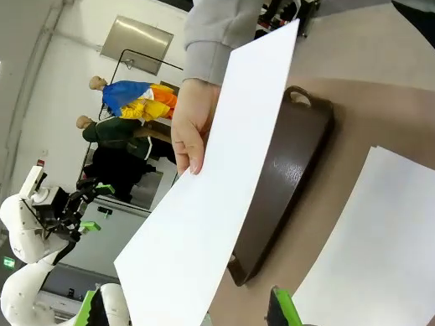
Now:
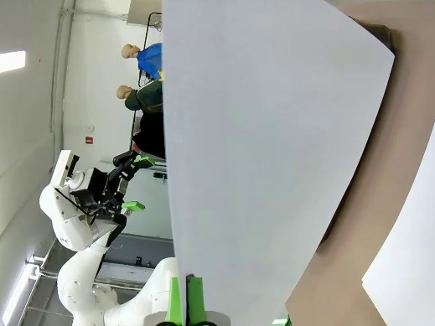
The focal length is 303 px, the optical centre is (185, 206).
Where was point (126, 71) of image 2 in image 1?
[90, 102]
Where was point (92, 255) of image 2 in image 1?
[38, 270]
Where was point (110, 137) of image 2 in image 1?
[60, 164]
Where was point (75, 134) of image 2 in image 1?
[28, 155]
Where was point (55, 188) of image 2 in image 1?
[22, 199]
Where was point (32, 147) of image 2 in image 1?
out of view
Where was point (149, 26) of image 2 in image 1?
[120, 62]
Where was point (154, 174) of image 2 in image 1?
[98, 208]
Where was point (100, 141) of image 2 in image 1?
[50, 166]
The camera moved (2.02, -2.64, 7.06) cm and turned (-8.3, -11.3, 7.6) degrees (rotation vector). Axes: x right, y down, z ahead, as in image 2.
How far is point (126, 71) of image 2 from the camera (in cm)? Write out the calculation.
In image 1: (90, 102)
Lens distortion: too large to triangulate
Depth ≈ 386.0 cm
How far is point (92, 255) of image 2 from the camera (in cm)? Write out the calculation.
In image 1: (38, 270)
Lens distortion: too large to triangulate
Depth ≈ 84.6 cm
